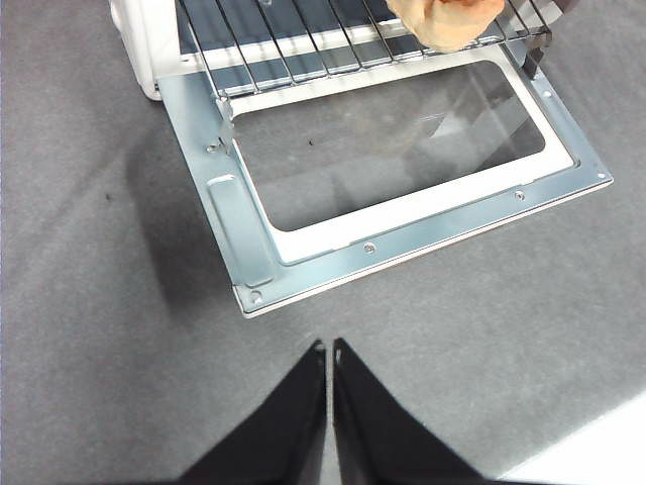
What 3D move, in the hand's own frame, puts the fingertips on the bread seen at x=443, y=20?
69 millimetres right, 100 millimetres up, 196 millimetres forward
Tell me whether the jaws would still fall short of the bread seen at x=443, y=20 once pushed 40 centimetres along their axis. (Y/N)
N
